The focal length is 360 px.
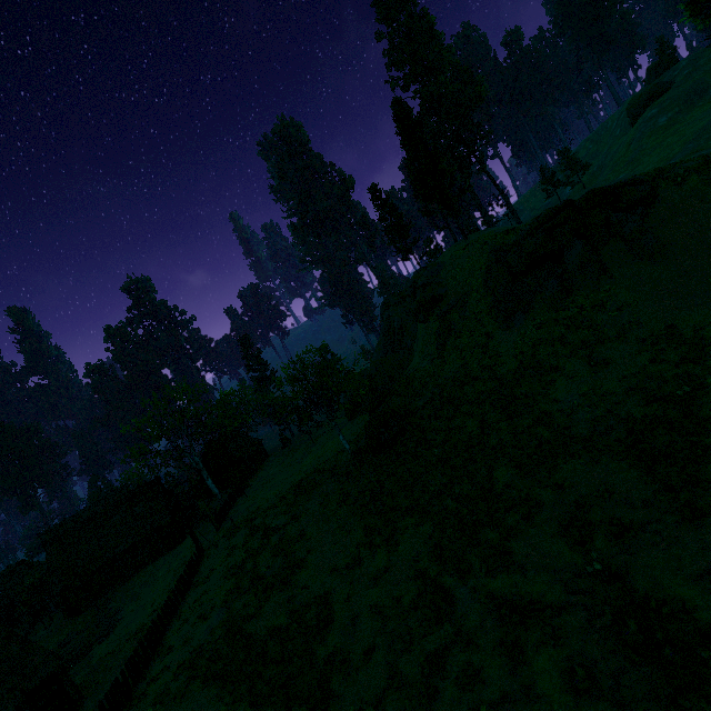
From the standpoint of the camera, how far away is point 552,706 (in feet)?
28.0

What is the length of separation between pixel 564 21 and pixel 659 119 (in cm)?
4470

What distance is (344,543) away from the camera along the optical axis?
2088cm

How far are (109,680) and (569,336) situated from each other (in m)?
37.8

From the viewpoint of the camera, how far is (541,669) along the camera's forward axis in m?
9.34

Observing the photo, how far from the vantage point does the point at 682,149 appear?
33.0m

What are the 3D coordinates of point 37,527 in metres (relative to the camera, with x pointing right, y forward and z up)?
(-70.51, 78.75, -38.02)

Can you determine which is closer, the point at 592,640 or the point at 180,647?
the point at 592,640

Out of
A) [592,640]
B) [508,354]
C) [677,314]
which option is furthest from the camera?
[508,354]

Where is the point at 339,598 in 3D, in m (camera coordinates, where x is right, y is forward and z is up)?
(-0.78, 17.20, -11.75)

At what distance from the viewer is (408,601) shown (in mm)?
14453

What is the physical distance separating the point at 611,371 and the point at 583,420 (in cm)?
326

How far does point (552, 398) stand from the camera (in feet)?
62.0

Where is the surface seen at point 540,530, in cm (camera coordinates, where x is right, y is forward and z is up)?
(686, 1319, -649)

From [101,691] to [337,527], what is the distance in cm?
1905

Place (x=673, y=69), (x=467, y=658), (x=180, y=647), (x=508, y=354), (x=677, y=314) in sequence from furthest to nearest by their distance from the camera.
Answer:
(x=673, y=69)
(x=508, y=354)
(x=180, y=647)
(x=677, y=314)
(x=467, y=658)

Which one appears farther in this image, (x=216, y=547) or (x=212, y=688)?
(x=216, y=547)

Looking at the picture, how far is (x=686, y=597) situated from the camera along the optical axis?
895 centimetres

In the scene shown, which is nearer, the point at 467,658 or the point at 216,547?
the point at 467,658

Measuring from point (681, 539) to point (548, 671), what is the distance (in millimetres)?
5349

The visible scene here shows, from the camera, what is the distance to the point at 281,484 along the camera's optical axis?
129ft

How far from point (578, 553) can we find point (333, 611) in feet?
36.4

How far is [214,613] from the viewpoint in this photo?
21281 mm
